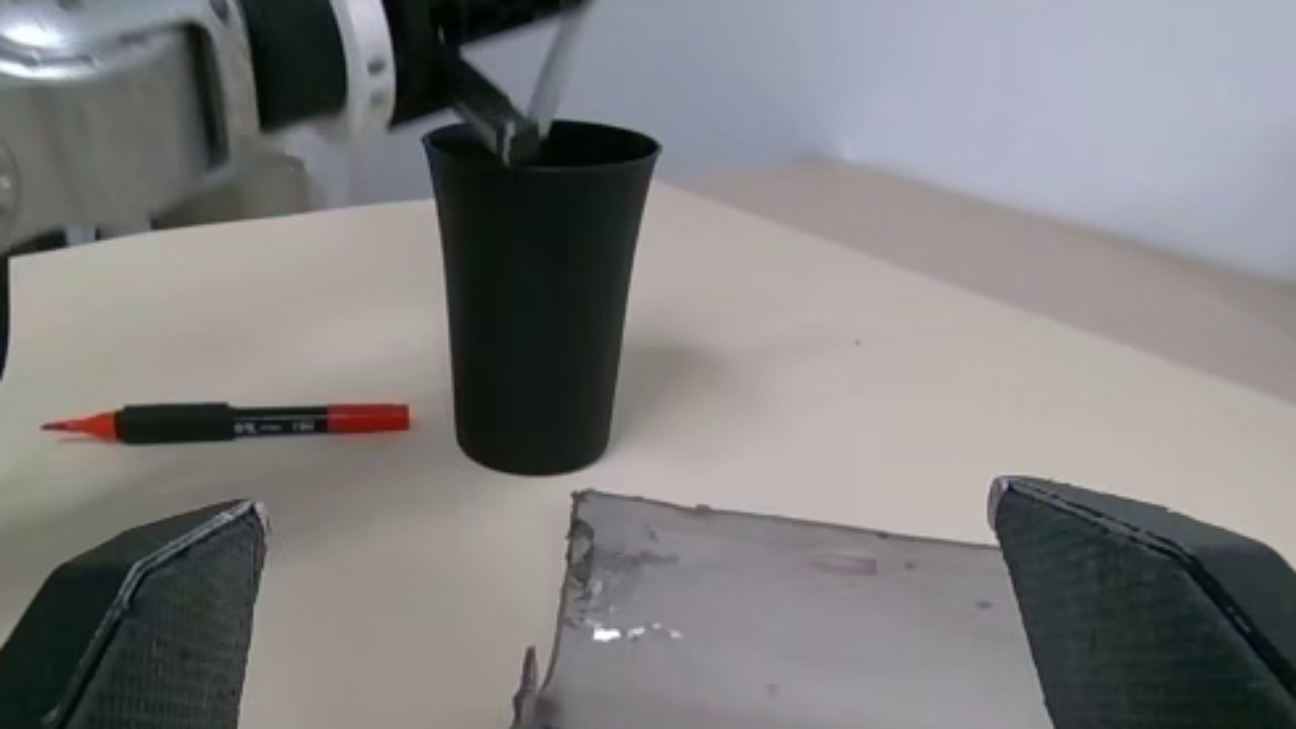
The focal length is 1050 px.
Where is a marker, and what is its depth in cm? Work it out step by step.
Pixel: (183, 421)
Edges: (48, 423), (407, 423)
Apparent size = 407 − 48 = 359 px
Physical size ≈ 13.7 cm
Depth = focal length × physical size ÷ apparent size = 1050 × 13.7 ÷ 359 = 40.1 cm
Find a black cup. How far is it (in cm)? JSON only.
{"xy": [529, 381], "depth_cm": 36.5}
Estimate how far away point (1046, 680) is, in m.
0.090
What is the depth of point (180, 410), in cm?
39.9
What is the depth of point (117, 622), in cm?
7.0
